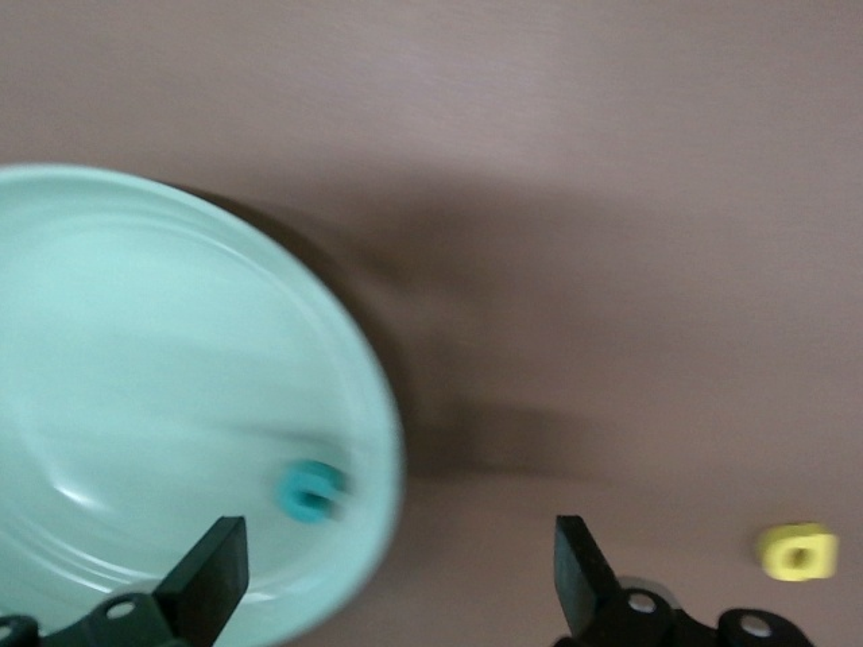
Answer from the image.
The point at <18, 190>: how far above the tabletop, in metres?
0.022 m.
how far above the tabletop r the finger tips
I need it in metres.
0.048 m.
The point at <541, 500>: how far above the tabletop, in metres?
0.000 m.
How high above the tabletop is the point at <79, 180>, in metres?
0.023 m.
